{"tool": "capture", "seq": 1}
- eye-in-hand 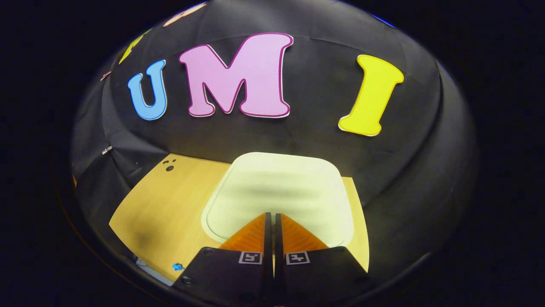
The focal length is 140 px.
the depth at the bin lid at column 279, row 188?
Somewhere near 8.5 inches.
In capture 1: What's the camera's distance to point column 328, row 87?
About 11.3 inches from the camera.
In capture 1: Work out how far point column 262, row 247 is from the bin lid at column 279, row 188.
Roughly 5.5 inches in a straight line.
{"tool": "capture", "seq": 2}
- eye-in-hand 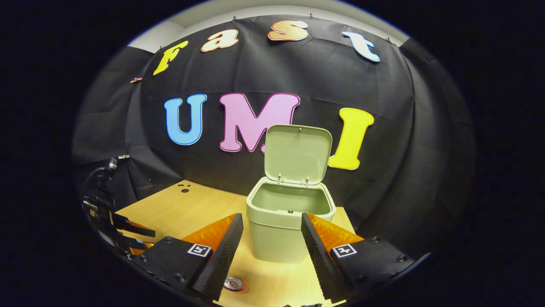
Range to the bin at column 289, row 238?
9.8 inches, roughly.
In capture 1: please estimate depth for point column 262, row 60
10.0 inches or so.
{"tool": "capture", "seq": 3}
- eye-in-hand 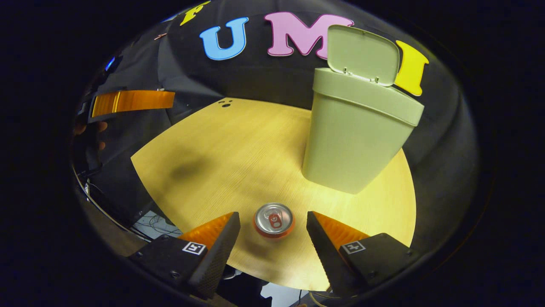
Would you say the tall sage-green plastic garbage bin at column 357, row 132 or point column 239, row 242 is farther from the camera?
I think point column 239, row 242.
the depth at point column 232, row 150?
It's roughly 16.8 inches from the lens.
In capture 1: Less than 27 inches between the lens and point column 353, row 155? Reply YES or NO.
YES.
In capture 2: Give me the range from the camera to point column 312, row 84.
Roughly 17.8 inches from the viewpoint.
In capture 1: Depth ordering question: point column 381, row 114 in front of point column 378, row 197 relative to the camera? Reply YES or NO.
YES.
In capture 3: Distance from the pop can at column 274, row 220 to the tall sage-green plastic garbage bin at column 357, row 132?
7.6 inches or so.
